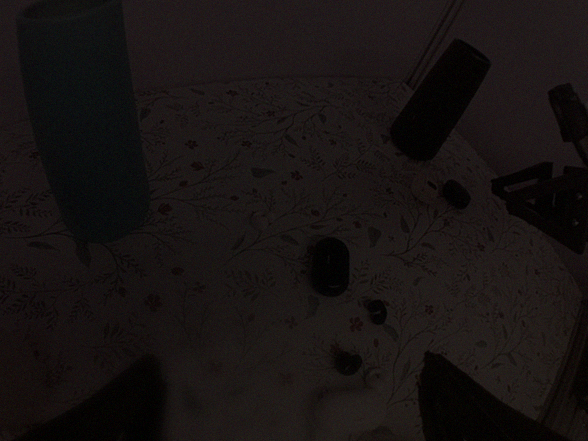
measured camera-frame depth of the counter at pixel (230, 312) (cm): 27
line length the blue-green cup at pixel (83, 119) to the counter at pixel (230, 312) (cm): 20
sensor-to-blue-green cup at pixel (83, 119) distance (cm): 17
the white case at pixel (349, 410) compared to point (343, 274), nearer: white case at pixel (349, 410)
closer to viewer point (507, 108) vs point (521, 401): point (521, 401)
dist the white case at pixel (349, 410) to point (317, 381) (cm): 4
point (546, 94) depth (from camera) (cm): 48
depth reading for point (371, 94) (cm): 62
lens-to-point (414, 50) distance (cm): 68
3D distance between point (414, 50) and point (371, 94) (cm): 22
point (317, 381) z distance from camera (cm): 26
